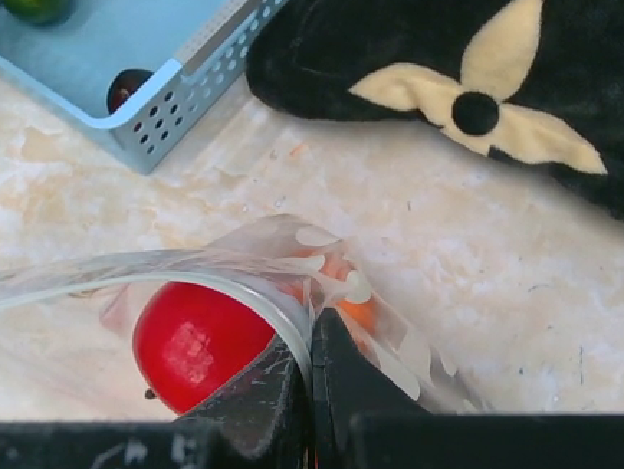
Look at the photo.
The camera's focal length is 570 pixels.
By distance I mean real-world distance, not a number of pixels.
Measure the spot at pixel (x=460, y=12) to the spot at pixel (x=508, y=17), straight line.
2.6 cm.
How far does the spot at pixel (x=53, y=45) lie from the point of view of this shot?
45.7 cm.
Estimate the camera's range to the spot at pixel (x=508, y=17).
29.5 cm.
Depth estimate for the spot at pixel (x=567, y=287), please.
36.9 cm.
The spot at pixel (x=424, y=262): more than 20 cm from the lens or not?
Yes.
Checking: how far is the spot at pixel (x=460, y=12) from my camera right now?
30.5 cm.
